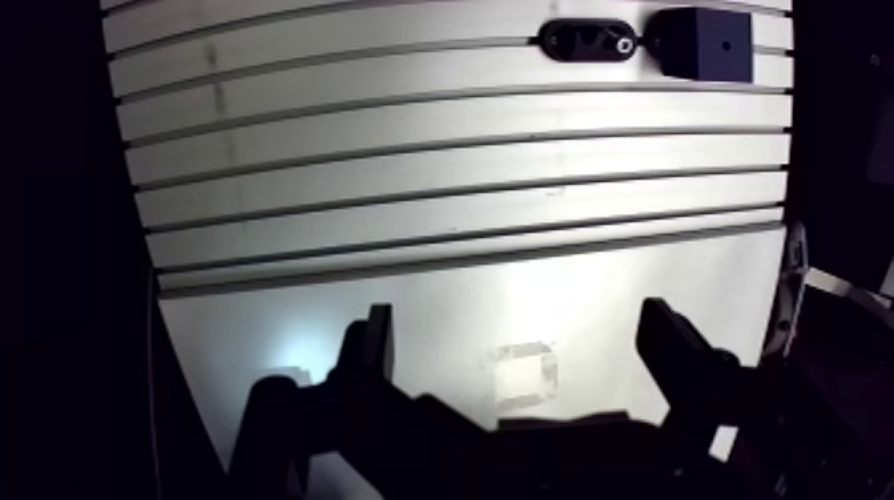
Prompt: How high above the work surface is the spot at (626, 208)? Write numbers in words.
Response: zero centimetres

